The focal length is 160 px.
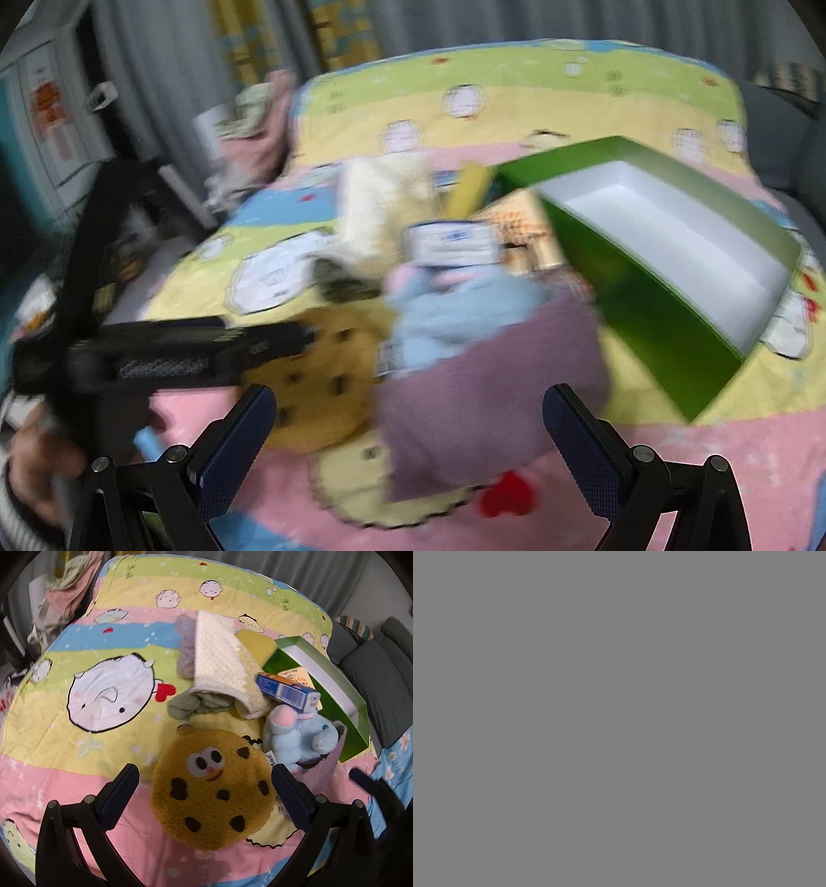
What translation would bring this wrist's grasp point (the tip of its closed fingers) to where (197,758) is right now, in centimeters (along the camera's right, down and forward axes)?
(-0.9, 0.1, 1.6)

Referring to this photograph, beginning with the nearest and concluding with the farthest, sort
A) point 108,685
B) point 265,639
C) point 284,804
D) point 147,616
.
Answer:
point 284,804
point 108,685
point 265,639
point 147,616

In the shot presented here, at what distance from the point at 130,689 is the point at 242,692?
0.505 ft

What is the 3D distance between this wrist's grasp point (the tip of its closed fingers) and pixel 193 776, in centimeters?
1.9

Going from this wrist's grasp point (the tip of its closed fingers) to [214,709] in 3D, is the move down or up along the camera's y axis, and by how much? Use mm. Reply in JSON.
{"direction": "up", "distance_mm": 48}

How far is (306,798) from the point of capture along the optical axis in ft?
0.21

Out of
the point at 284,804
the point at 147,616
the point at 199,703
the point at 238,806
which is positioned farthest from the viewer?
the point at 147,616

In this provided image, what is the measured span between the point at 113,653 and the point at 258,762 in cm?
29.1

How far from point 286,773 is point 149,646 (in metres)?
0.29

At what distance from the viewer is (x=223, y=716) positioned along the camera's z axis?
0.710 feet

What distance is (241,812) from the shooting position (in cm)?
12.2

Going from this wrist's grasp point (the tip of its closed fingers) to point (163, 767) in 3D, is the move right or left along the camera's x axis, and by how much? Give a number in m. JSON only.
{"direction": "left", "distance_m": 0.039}

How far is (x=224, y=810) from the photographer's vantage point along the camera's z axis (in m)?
0.12

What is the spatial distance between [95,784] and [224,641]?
219 mm

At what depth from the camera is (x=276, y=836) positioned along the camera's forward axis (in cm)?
13.5

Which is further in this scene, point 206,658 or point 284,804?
point 206,658

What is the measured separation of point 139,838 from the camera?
0.366 feet

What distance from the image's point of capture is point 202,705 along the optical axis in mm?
179

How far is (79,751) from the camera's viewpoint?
140 mm

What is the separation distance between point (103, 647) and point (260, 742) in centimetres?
33.0

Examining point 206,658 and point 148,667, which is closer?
point 206,658

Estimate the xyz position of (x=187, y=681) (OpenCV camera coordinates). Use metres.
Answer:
(-0.031, -0.061, 0.238)

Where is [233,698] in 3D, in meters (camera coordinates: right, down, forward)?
(0.030, -0.025, 0.176)

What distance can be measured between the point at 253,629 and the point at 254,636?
0.24m

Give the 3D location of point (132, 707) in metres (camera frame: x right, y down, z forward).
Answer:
(-0.098, -0.017, 0.193)

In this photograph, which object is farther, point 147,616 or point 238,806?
point 147,616

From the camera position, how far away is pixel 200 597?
0.39 metres
